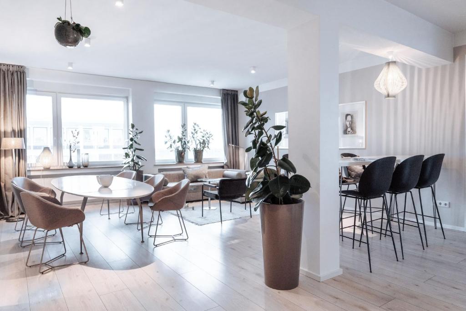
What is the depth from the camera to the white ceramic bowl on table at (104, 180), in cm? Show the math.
Edges: (96, 176), (113, 176)
Real span across the view ~ 21.2 cm
Span in the image = 113 - 96 = 17 px
Focal length ~ 310 px
Depth = focal length * real span / span in the image = 310 * 21.2 / 17 = 386.6 cm
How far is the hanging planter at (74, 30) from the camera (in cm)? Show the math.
Edges: (54, 26), (88, 38)
Real span across the view ~ 30.2 cm
Span in the image = sqrt((88 - 54)**2 + (38 - 26)**2) = 36 px
Depth = focal length * real span / span in the image = 310 * 30.2 / 36 = 260.1 cm
